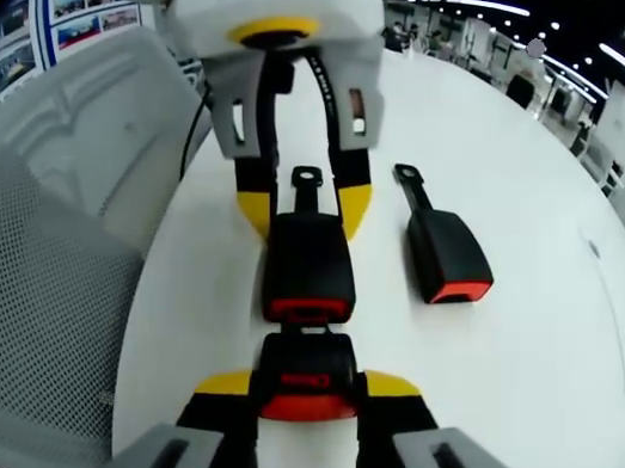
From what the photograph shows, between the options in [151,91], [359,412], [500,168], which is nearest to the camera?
[359,412]

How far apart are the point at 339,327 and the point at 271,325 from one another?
4.1cm

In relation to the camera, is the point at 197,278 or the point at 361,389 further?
the point at 197,278

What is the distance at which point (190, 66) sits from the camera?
5.397 ft

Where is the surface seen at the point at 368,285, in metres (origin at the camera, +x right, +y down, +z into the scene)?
(0.038, 0.034, 0.165)

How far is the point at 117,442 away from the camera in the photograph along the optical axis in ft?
0.26

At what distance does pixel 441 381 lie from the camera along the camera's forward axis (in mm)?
122

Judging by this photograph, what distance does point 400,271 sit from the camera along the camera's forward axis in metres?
0.17

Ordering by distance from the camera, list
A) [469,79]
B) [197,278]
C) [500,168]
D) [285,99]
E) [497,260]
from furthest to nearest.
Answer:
1. [469,79]
2. [285,99]
3. [500,168]
4. [497,260]
5. [197,278]

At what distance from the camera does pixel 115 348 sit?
0.14m

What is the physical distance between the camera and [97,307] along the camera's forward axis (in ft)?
0.44

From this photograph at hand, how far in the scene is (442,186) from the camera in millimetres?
243

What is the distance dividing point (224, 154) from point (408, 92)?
0.49 m

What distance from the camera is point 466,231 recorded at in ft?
0.55

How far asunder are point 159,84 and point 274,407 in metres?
0.34

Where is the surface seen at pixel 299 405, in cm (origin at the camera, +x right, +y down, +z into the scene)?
(-0.5, 7.9, 9.8)

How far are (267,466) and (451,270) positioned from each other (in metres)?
0.16

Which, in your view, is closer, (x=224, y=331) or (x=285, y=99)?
(x=224, y=331)

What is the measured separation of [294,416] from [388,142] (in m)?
0.30

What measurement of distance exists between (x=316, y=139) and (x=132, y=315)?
10.16 inches

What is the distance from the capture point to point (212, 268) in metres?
0.17

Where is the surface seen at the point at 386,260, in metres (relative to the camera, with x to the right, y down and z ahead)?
(0.054, 0.019, 0.178)

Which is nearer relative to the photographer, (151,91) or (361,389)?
(361,389)
